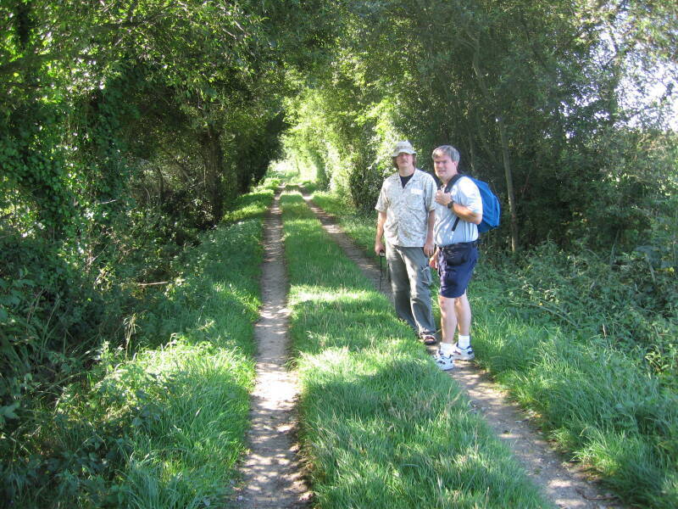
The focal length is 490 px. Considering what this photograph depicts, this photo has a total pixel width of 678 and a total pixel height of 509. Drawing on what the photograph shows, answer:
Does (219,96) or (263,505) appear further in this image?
(219,96)

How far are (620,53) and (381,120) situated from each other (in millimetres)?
7379

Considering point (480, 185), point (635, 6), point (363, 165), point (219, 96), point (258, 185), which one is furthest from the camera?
point (258, 185)

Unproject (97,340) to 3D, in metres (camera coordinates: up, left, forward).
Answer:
(-1.01, 2.84, 5.79)

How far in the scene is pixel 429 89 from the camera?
10.7 meters

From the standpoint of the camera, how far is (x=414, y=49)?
1007cm

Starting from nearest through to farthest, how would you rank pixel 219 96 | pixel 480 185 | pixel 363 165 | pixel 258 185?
pixel 480 185 < pixel 219 96 < pixel 363 165 < pixel 258 185

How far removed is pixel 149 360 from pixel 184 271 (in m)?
4.48

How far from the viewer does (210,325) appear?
5.59 m

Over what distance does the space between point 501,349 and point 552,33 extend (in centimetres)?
594

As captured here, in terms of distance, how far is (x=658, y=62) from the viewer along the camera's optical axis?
7.21 m

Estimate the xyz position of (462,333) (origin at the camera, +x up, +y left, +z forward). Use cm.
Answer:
(-85, -132, 523)

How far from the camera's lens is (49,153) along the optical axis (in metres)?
5.77

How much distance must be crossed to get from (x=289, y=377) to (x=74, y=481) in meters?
2.32

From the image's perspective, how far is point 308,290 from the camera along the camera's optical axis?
784 centimetres

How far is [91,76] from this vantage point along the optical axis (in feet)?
22.5

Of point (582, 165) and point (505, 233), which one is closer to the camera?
point (582, 165)

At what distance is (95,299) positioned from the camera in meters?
5.98

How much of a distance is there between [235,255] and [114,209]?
10.5 feet

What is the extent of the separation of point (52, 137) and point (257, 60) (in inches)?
180

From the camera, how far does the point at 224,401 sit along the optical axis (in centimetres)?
414

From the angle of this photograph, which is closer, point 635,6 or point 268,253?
point 635,6

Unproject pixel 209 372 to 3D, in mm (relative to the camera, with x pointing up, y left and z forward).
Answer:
(-1080, 1181, 4480)
